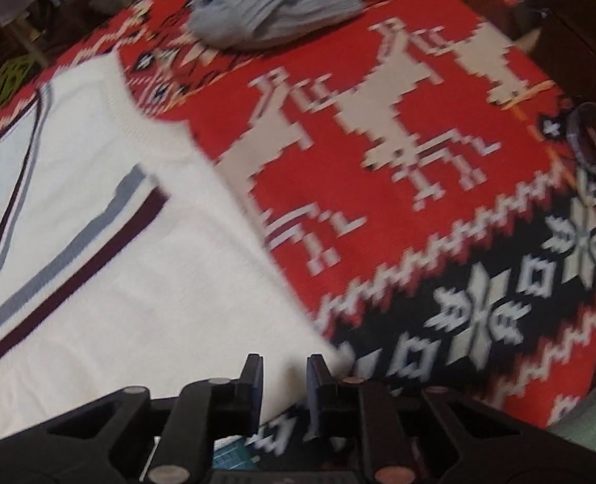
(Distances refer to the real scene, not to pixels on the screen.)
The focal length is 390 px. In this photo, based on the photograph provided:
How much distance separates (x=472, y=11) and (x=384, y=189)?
0.213m

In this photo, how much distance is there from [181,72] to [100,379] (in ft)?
0.874

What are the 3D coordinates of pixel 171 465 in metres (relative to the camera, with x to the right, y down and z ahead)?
(-0.021, 0.038, 0.055)

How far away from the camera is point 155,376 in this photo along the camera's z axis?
0.224m

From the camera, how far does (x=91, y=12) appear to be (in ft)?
3.895

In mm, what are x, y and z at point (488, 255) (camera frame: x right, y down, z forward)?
(121, 7, 223)

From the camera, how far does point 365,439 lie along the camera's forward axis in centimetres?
6.4

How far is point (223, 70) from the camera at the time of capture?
30.6cm

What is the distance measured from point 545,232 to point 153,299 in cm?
26.7

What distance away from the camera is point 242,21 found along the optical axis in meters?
0.266

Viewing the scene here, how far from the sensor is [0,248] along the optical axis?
11.36 inches

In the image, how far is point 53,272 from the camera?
26.5 centimetres

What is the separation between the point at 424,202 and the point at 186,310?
16.9cm

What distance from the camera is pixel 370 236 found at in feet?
0.787

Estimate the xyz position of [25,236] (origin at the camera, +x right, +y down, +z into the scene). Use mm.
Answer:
(-246, -10, 285)

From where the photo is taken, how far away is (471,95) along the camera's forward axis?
25.9 cm

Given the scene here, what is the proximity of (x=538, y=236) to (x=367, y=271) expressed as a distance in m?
0.121

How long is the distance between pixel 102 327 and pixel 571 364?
319 millimetres
